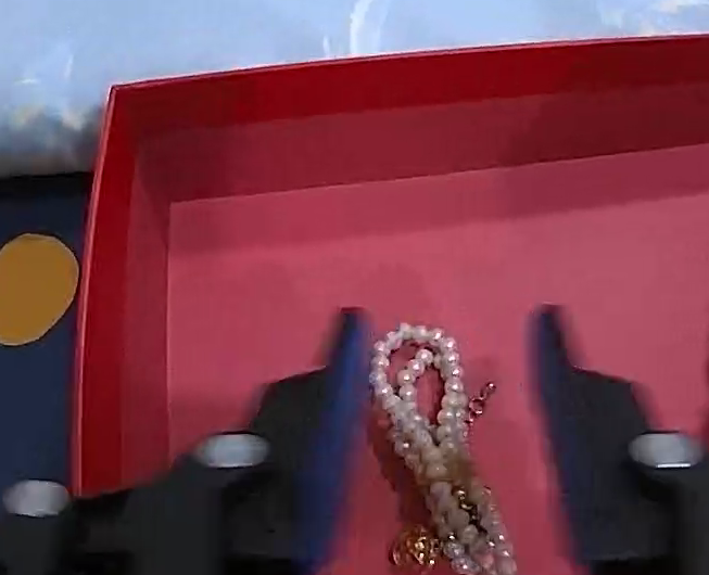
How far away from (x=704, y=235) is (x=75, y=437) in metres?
0.166

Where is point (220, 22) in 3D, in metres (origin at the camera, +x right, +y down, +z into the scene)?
(-0.038, -0.070, 0.170)

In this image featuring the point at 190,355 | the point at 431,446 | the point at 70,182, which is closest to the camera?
the point at 431,446

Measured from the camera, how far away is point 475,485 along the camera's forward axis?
0.467 feet

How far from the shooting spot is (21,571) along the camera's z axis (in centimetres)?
6.5

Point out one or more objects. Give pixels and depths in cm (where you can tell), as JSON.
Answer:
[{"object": "red tray", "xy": [123, 271], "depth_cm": 14.3}, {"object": "white pearl bracelet", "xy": [443, 461]}]

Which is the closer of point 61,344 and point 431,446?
point 431,446

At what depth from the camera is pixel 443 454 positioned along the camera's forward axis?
145mm

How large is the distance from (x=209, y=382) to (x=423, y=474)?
0.057 metres

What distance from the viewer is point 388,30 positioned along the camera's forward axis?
0.166m

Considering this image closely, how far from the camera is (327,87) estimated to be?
150 millimetres

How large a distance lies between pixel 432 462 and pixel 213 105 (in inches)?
3.74

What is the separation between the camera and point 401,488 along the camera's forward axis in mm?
151

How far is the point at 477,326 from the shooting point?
0.167 meters

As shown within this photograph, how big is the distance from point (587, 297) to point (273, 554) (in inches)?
4.76

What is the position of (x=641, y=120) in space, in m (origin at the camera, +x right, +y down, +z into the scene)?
(0.080, -0.045, 0.170)

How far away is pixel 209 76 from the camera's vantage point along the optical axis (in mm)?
144

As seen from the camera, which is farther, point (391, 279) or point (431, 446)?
point (391, 279)
